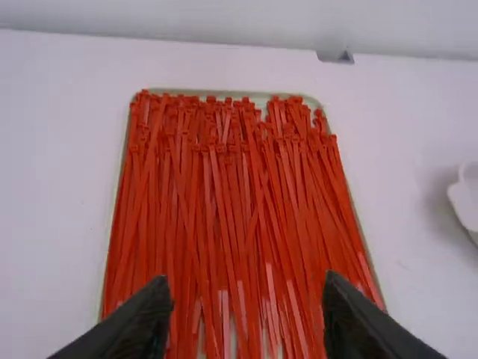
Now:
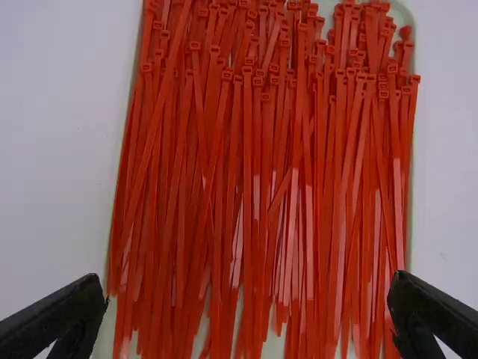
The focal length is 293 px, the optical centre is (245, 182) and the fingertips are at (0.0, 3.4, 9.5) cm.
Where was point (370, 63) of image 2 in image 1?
[299, 131]
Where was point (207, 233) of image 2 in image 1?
[194, 268]
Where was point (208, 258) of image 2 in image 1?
[197, 292]
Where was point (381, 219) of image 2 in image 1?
[336, 228]
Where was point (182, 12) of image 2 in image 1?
[158, 113]
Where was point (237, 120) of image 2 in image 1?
[208, 178]
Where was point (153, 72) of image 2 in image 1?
[139, 152]
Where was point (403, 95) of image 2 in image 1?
[328, 147]
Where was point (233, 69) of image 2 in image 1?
[200, 144]
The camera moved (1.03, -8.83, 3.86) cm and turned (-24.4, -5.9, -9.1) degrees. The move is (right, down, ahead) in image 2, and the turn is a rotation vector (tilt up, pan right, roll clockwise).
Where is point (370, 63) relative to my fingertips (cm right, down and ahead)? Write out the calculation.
In image 1: (299, 131)
Lens distortion: small
Corrected for the turn = (299, 131) rotated by (24.4, 5.9, 9.1) degrees = (365, -6)
Disparity in y = -6 - 63 = -69 px
Pixels from centre = -6 - 182 = -188 px
Depth = (focal length · move down - pixels from centre · move ahead) / disparity = (293 · (-8.83) - (-188) · 3.86) / (-69) = (-2587.19 - (-725.68)) / (-69) = -1861.51 / (-69) = 27.0 cm
Right of the camera ≈ 11.6 cm
Down from the camera ≈ -11.1 cm
Offset = (right, down, depth) - fingertips = (11.6, -11.1, 27.0) - (0.0, 3.4, 9.5) = (11.6, -14.5, 17.5) cm
Would closing now pinch that exact spot? no
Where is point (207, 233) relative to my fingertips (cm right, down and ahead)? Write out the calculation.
In image 1: (194, 268)
Lens distortion: small
Corrected for the turn = (194, 268) rotated by (24.4, 5.9, 9.1) degrees = (223, 134)
Disparity in y = 134 - 233 = -99 px
Pixels from centre = 134 - 182 = -48 px
Depth = (focal length · move down - pixels from centre · move ahead) / disparity = (293 · (-8.83) - (-48) · 3.86) / (-99) = (-2587.19 - (-185.28)) / (-99) = -2401.91 / (-99) = 24.3 cm
Right of the camera = (x - centre x) · depth / focal length = (207 - 245) · 24.3 / 293 = -3.2 cm
Down from the camera = (y - centre y) · depth / focal length = (233 - 182) · 24.3 / 293 = 4.2 cm
Offset = (right, down, depth) - fingertips = (-3.2, 4.2, 24.3) - (0.0, 3.4, 9.5) = (-3.2, 0.8, 14.8) cm
Would closing now pinch that exact spot? no
